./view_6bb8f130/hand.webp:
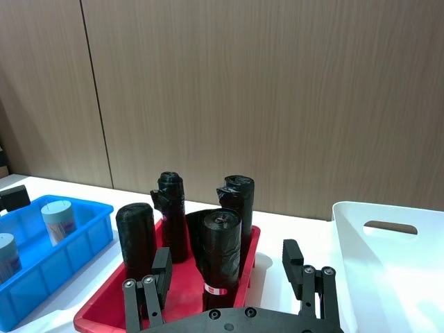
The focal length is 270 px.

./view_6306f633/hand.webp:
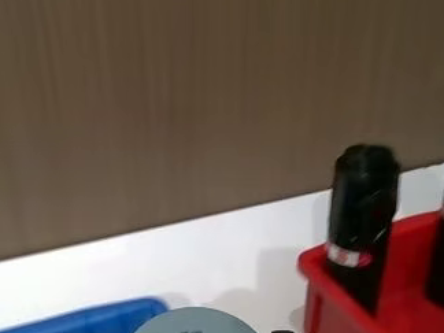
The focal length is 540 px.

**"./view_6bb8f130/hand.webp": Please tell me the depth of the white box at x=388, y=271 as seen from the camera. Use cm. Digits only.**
45.1

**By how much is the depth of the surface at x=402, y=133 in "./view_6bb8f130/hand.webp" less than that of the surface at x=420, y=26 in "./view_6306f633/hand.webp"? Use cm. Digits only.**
9.6

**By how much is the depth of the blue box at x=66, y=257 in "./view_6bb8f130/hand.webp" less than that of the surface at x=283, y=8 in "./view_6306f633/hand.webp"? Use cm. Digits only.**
8.4

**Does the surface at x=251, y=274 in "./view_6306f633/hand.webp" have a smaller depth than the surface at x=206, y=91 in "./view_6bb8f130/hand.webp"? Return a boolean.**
True

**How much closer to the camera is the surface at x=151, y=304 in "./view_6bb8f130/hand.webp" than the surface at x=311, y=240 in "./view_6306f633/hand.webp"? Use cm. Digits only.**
43.2

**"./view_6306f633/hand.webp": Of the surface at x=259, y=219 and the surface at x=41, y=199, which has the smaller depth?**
surface at x=41, y=199

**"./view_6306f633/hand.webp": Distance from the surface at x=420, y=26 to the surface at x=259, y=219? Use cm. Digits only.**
26.7

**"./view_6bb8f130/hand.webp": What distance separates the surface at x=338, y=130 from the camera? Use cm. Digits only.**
53.4

